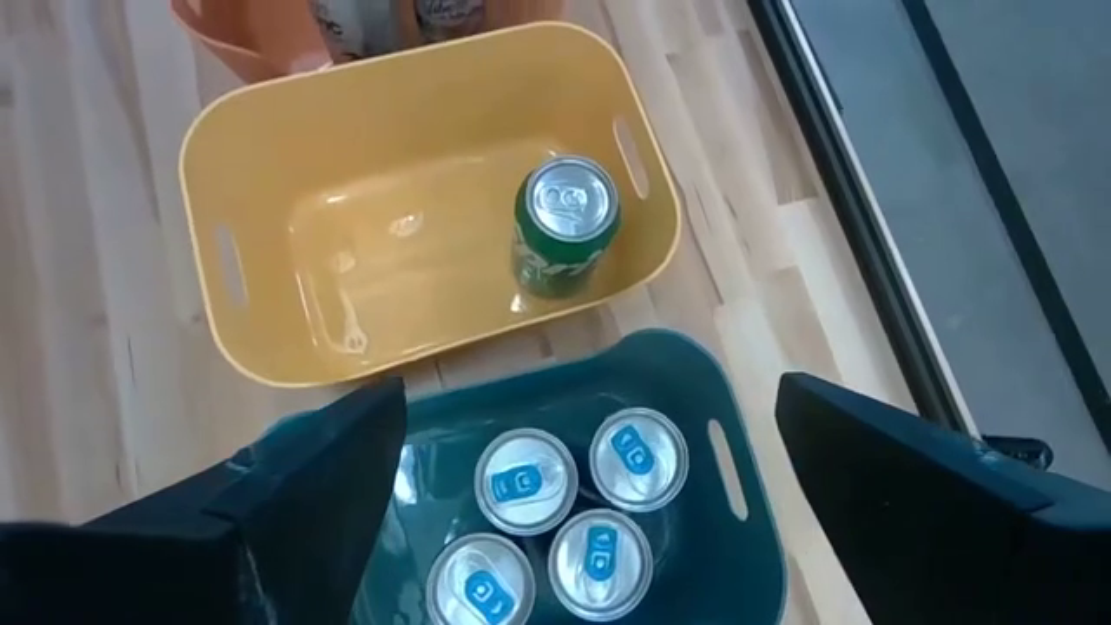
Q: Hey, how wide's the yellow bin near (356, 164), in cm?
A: about 27.5 cm
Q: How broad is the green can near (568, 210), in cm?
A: about 5.8 cm
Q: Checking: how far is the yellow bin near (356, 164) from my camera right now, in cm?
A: about 42.7 cm
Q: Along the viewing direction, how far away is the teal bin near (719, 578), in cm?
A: about 34.7 cm
